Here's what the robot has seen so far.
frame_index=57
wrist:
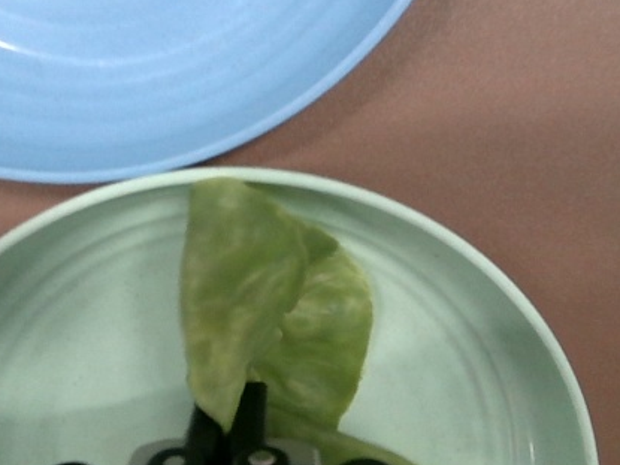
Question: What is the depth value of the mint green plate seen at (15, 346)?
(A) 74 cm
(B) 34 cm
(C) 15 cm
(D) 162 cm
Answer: C

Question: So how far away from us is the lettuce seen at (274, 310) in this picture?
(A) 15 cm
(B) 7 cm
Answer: A

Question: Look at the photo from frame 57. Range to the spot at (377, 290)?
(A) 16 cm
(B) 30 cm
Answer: A

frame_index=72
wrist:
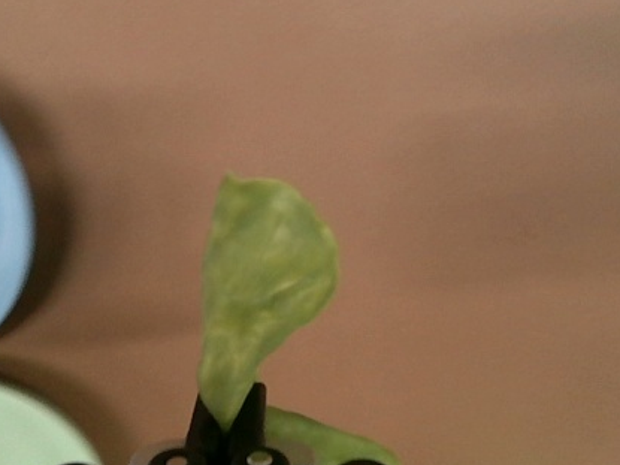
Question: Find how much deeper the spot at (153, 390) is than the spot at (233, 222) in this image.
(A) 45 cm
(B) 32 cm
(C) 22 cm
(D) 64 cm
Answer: C

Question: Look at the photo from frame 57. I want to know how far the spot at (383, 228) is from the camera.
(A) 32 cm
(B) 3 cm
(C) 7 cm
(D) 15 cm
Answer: D

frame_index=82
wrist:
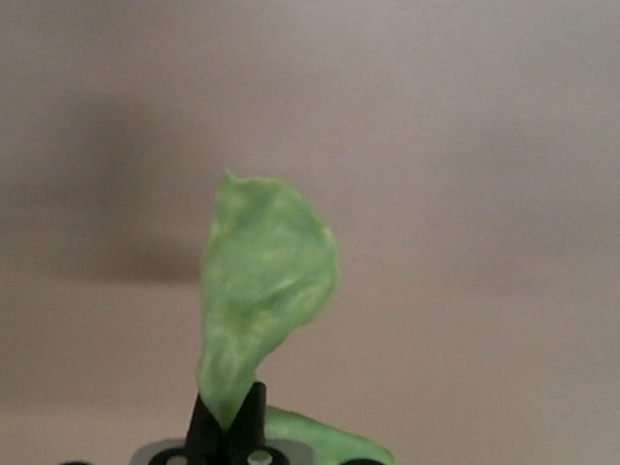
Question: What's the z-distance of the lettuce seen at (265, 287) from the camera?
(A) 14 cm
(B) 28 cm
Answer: A

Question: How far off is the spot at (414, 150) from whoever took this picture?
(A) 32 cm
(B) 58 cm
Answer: A

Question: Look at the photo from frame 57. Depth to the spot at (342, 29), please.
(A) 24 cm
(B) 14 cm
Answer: B

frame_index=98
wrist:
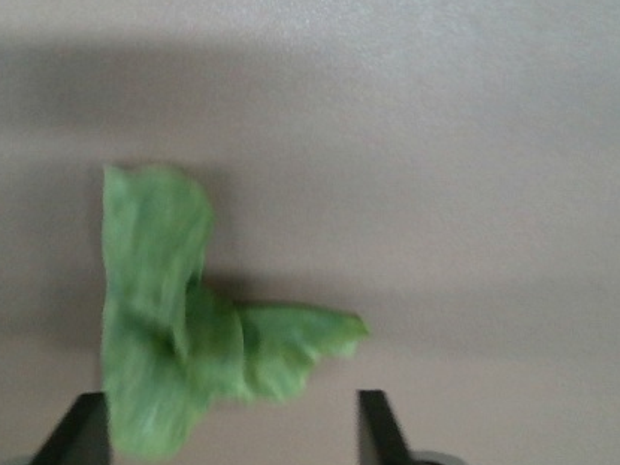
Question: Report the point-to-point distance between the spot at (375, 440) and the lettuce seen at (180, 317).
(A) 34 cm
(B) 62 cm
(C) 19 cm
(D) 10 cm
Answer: D

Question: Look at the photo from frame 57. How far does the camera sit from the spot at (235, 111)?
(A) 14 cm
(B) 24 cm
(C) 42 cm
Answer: A

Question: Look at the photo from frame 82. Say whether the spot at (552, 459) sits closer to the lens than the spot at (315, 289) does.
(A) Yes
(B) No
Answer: B

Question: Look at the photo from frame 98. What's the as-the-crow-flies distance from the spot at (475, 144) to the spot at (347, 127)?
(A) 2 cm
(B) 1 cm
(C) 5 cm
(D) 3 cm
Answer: C

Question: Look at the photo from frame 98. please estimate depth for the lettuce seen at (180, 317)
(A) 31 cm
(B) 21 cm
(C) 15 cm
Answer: B

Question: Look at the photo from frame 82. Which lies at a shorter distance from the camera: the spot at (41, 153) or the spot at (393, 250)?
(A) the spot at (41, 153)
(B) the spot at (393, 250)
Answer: A

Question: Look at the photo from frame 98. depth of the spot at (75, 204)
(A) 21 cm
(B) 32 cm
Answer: A

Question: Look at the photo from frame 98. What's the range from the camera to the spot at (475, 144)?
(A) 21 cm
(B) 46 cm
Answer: A

